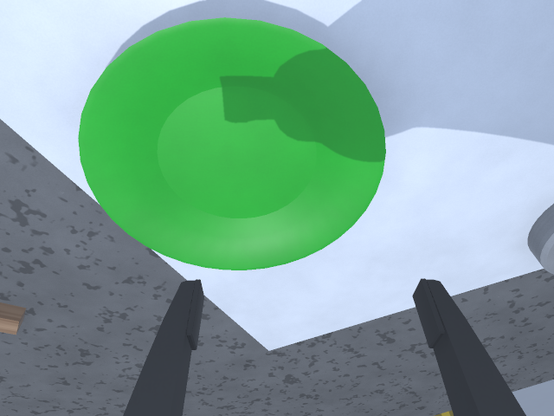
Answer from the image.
the spot at pixel (441, 204) distance from viewpoint:
25.5 cm
the spot at pixel (39, 401) vs the spot at pixel (523, 180) depth delta:
19.3 cm
closer to camera (the plate at (232, 144) vs the spot at pixel (403, 352)):
the plate at (232, 144)
the spot at pixel (65, 256)/the spot at pixel (251, 44) closer to camera:
the spot at pixel (251, 44)
